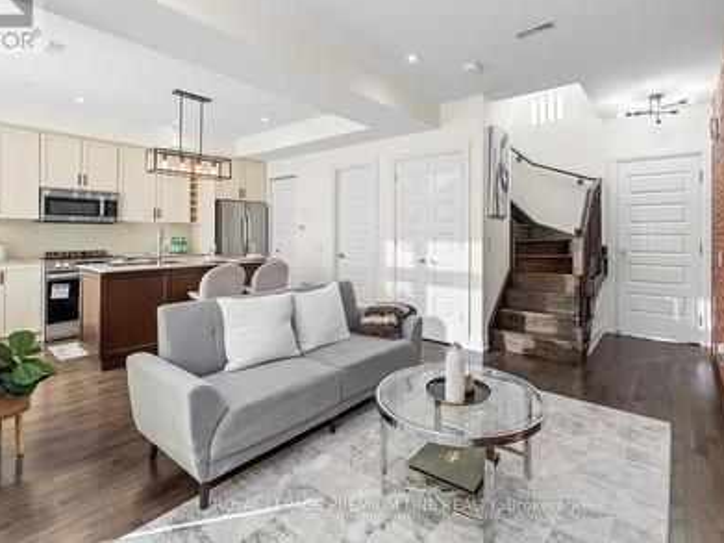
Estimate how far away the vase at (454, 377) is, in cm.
185.5
